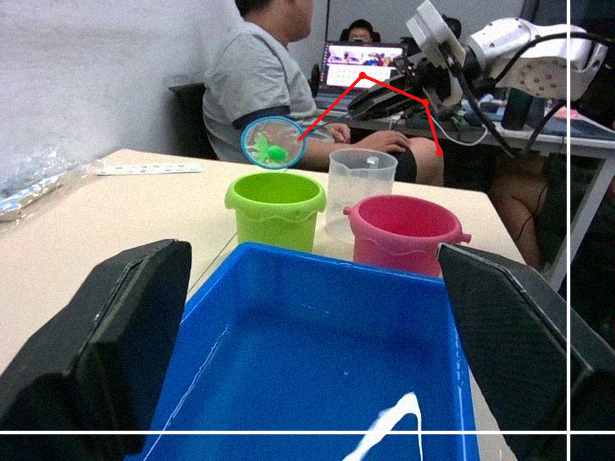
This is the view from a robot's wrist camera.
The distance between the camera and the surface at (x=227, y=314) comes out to 0.328 m.
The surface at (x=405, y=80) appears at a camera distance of 0.394 m.
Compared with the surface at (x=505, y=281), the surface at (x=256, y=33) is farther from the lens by 0.894 m.
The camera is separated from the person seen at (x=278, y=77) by 0.985 m.
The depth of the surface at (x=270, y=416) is 0.268 m.
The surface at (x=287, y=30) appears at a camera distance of 1.075 m.
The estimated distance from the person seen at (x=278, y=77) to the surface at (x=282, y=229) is 0.685 m.
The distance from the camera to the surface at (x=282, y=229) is 0.426 m.
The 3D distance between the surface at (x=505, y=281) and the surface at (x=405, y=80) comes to 0.370 m.
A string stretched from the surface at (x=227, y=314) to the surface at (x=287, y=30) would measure 0.986 m.
